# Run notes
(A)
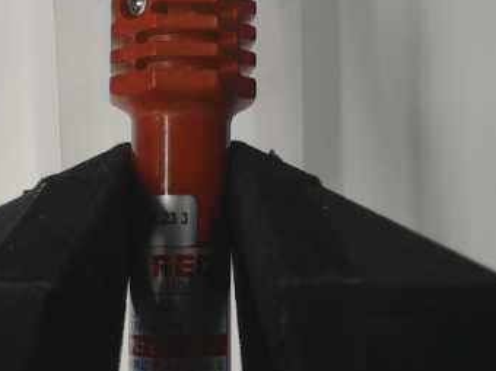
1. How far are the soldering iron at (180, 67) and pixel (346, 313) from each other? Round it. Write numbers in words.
eight centimetres
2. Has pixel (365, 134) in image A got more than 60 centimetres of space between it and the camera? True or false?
false
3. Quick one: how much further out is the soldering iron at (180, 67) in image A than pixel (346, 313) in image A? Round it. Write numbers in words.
seven centimetres
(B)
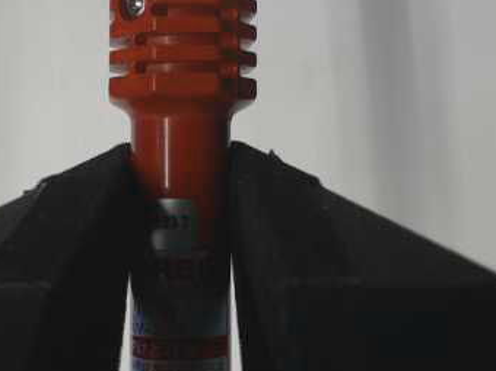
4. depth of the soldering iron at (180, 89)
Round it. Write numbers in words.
fifteen centimetres
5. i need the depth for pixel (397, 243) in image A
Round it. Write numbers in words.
ten centimetres
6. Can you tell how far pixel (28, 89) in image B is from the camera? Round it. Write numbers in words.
twenty-five centimetres
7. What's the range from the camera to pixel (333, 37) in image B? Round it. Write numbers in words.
twenty-six centimetres
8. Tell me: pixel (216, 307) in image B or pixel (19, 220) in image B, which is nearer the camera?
pixel (19, 220) in image B
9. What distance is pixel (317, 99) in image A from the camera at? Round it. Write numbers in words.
twenty-four centimetres
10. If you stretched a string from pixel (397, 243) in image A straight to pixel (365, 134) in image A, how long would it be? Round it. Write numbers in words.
fifteen centimetres
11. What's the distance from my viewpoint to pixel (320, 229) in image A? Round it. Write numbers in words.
ten centimetres
